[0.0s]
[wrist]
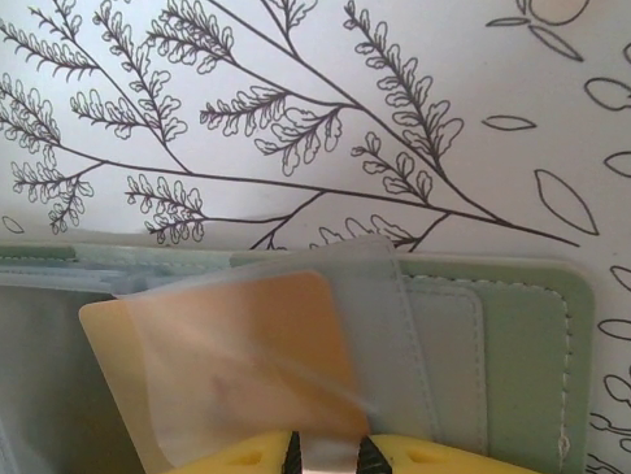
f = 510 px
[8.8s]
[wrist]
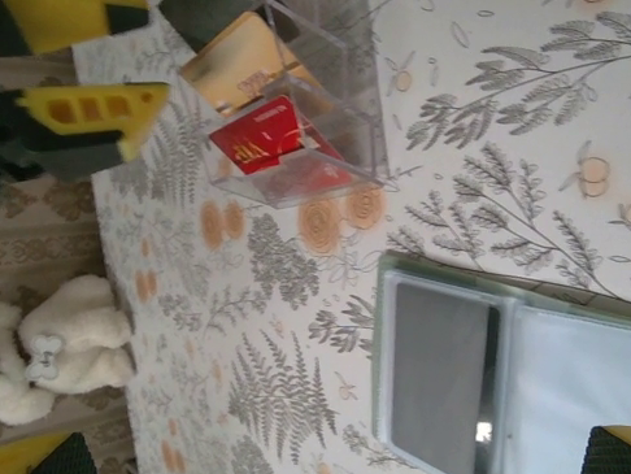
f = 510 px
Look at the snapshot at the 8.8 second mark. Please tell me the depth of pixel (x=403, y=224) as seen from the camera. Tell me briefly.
Somewhere near 24.7cm.
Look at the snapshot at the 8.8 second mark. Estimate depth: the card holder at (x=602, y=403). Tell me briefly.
Somewhere near 17.2cm.
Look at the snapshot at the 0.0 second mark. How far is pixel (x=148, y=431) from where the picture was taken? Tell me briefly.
Roughly 10.9cm from the viewpoint.
